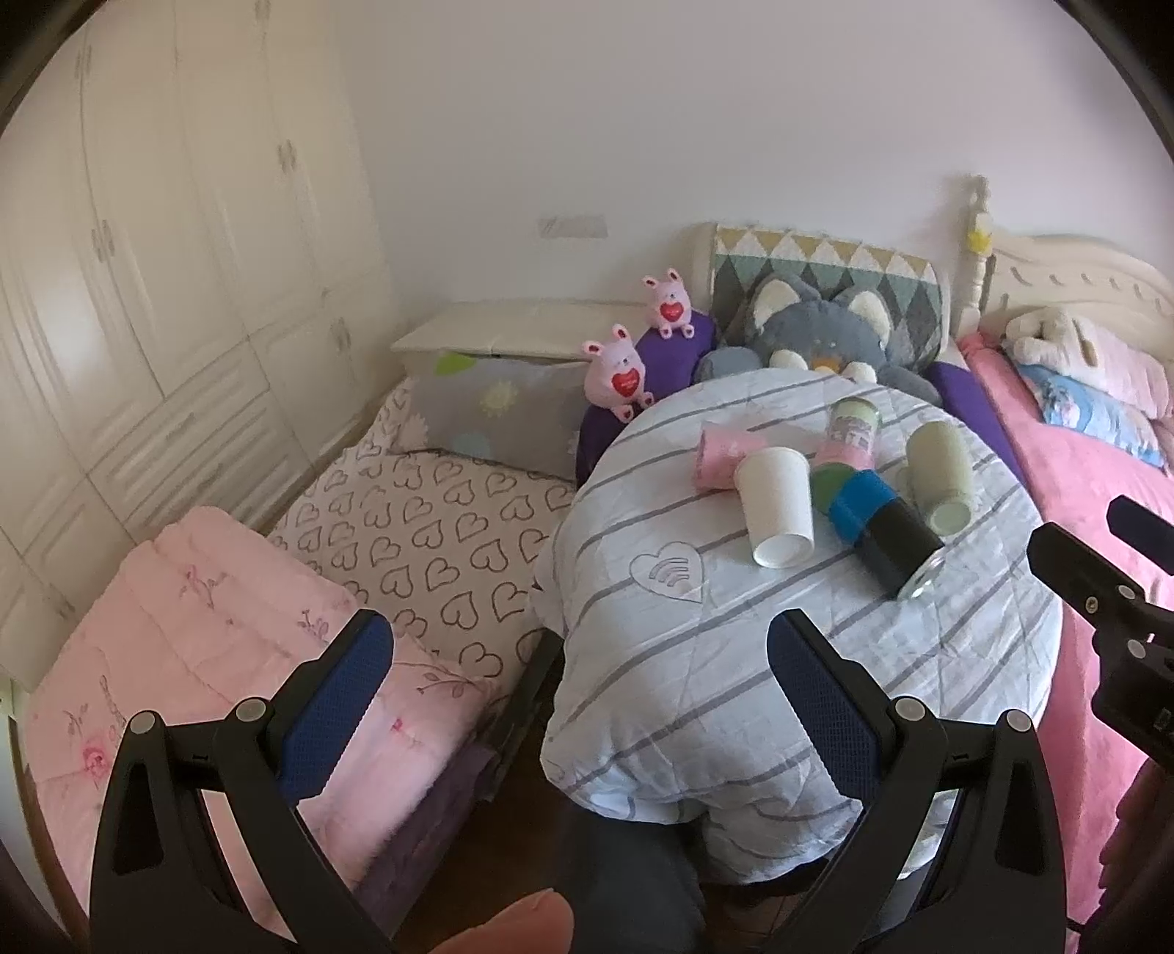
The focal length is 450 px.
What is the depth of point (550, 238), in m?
1.467
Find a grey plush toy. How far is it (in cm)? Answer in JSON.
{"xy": [789, 326], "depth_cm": 96.7}
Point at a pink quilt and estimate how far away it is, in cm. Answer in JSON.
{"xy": [205, 617], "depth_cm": 59.6}
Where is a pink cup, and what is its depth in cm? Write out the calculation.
Position in the image: (723, 448)
Endpoints: (722, 489), (736, 429)
Size in the image = sqrt((736 - 722)**2 + (489 - 429)**2) = 62 px
Physical size ~ 6.0 cm
Depth = focal length * physical size / size in the image = 450 * 6.0 / 62 = 43.5 cm
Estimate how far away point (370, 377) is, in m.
1.897
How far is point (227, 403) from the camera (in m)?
1.272
